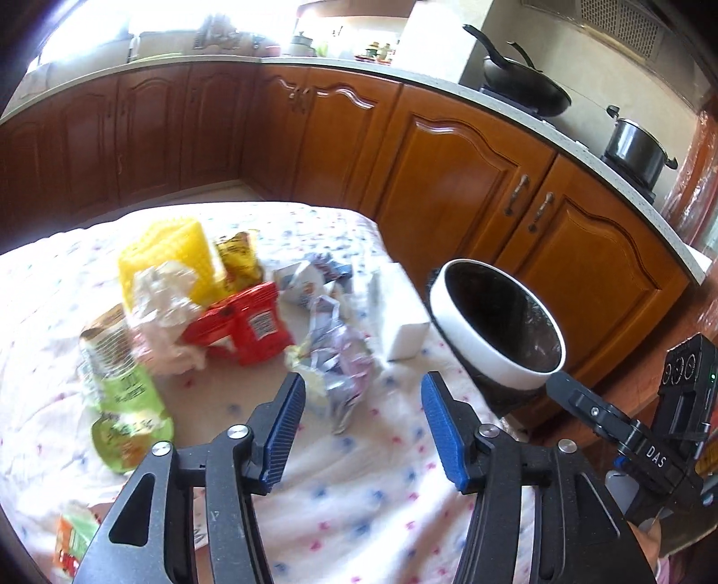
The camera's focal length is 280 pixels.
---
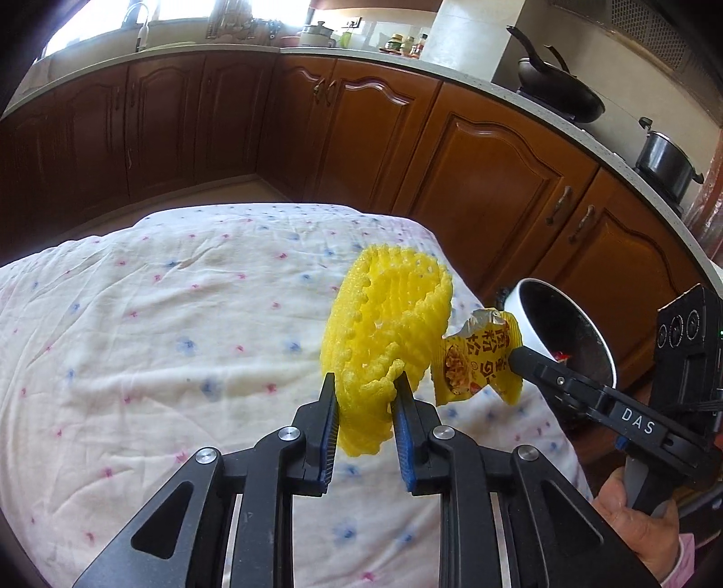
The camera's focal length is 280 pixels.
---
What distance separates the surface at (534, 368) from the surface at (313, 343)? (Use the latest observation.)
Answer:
16.7 cm
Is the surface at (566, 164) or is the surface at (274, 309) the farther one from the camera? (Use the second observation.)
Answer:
the surface at (566, 164)
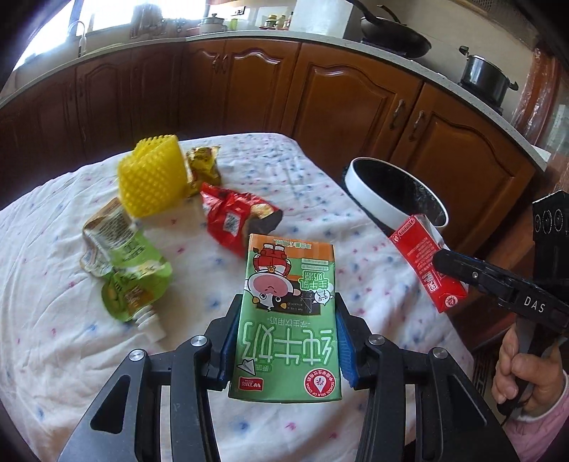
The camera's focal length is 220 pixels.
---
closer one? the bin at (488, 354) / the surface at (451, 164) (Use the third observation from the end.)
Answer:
the bin at (488, 354)
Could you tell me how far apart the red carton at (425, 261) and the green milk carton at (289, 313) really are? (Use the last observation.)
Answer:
11.8 cm
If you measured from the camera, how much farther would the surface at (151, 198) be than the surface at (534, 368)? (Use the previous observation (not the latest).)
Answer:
83.7 cm
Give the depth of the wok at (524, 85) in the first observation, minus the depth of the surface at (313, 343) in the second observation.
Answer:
30.3 cm
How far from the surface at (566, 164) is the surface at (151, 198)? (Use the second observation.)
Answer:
156.5 cm
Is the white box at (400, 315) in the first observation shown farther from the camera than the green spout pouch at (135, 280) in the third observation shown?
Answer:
yep
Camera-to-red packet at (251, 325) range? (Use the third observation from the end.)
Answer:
18.6 cm
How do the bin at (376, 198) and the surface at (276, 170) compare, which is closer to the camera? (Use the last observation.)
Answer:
the bin at (376, 198)
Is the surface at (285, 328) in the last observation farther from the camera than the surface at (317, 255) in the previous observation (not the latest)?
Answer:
nope
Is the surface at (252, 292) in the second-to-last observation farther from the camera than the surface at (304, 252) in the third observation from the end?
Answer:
nope
